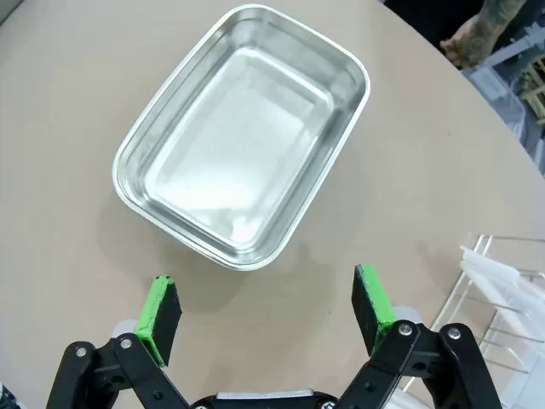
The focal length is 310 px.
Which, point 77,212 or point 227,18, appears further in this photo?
point 77,212

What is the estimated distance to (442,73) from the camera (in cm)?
30.3

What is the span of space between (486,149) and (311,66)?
0.234 meters

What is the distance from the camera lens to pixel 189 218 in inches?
9.49

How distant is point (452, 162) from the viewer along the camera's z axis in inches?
11.55

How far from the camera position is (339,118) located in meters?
0.264

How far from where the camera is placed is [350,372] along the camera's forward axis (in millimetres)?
257

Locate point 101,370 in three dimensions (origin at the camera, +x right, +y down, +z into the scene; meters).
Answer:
(-0.056, 0.053, 0.082)

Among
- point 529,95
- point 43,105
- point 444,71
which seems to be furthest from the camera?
point 529,95

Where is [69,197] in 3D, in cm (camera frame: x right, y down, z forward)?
(-17.3, -1.1, 22.6)

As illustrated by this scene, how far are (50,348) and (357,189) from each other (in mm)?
319

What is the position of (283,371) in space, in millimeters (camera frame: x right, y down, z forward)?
(10, 141, 247)

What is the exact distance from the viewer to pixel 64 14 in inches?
9.18

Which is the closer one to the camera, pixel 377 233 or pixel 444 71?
pixel 377 233

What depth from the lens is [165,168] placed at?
24.1 cm

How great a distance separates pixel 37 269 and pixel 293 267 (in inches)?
8.99

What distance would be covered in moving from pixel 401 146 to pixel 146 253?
0.253 meters

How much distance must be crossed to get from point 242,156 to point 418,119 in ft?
0.615

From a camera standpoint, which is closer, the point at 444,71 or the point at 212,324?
the point at 212,324

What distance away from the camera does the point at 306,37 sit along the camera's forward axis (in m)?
0.227

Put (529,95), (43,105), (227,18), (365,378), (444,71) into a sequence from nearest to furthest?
(365,378) < (227,18) < (43,105) < (444,71) < (529,95)

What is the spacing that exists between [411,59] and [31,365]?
0.511 metres

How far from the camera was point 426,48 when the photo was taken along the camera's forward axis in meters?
0.302
